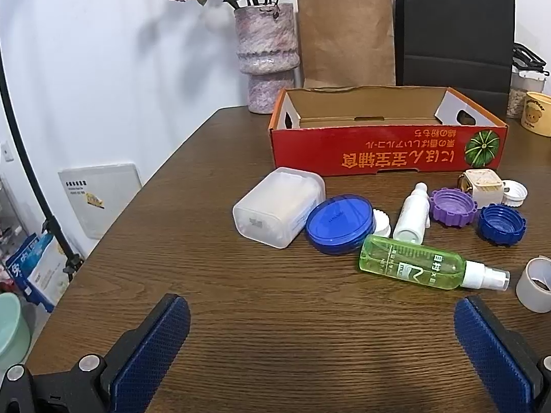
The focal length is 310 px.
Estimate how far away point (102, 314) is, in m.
0.224
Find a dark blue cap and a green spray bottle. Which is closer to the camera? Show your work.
Dark blue cap: pixel (338, 227), depth ≈ 28.2 cm
Green spray bottle: pixel (398, 259), depth ≈ 24.0 cm
Compare the depths: 24.0 < 28.2
Closer to the camera: green spray bottle
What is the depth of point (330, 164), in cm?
39.4
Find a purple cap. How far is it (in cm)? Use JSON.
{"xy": [451, 206], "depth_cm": 31.7}
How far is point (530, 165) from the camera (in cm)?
42.1
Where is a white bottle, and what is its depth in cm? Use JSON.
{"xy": [414, 218], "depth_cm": 28.3}
